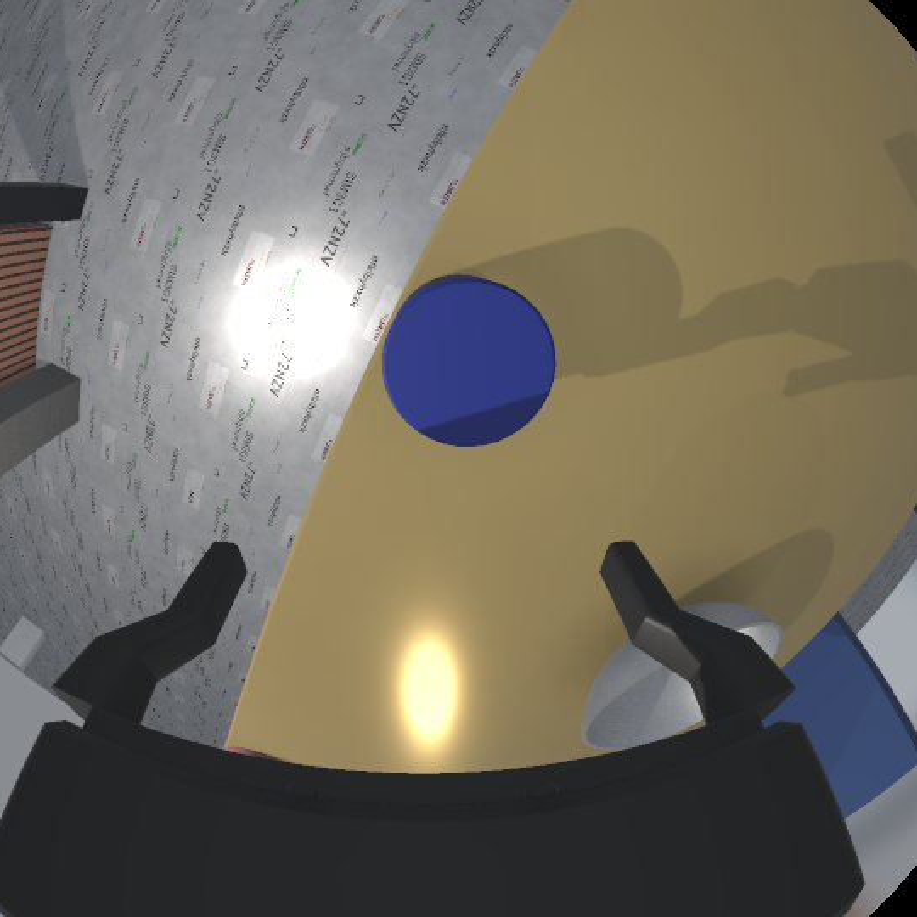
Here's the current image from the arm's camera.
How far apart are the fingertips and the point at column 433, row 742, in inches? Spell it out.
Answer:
Thirteen inches.
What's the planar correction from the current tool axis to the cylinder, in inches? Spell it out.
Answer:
Zero inches to the right, two inches up.
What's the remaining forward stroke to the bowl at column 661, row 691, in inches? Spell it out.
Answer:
Two inches.
